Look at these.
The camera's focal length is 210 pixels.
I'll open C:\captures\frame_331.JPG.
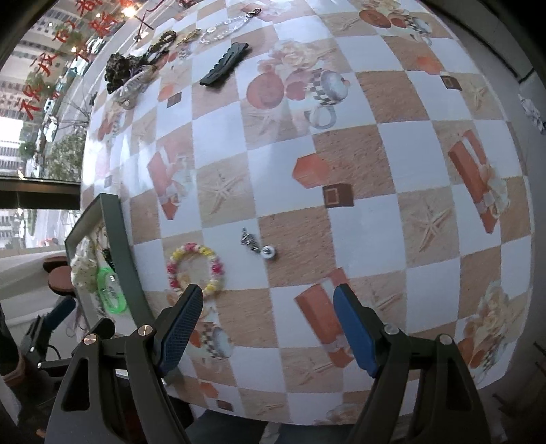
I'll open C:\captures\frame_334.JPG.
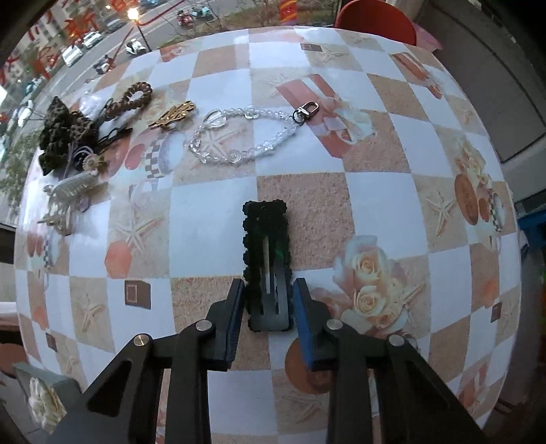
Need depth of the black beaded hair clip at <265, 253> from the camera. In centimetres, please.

12.5 centimetres.

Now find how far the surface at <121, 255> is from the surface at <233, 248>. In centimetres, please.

I'd say 9.3 centimetres.

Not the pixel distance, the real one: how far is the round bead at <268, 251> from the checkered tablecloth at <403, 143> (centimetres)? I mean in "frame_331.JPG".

Straight line: 16.1 centimetres.

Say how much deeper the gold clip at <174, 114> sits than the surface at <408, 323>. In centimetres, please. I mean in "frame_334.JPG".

3.4 centimetres behind.

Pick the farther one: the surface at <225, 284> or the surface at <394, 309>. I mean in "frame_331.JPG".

The surface at <225, 284>, by depth.

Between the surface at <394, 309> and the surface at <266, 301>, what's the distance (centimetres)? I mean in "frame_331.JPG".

I'd say 12.2 centimetres.

